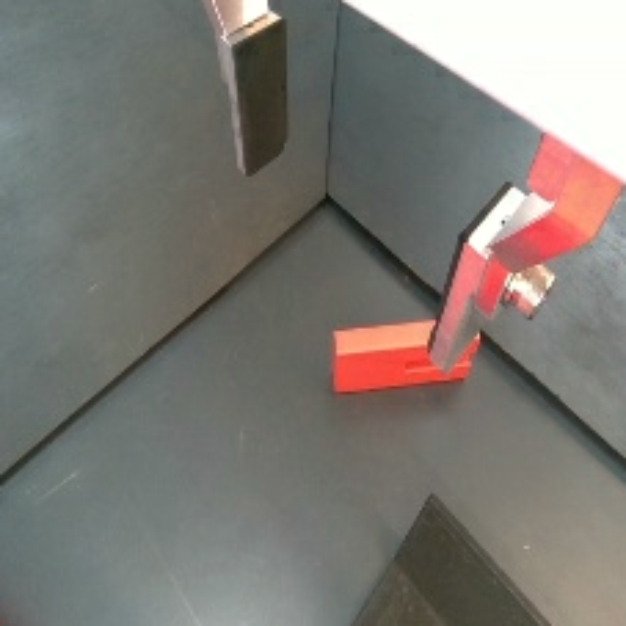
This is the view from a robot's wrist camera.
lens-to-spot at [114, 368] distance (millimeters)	320
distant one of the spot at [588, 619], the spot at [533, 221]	spot at [588, 619]
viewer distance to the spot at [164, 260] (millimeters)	335
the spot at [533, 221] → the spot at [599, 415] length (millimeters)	260
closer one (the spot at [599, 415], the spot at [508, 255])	spot at [508, 255]
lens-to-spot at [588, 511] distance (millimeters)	278
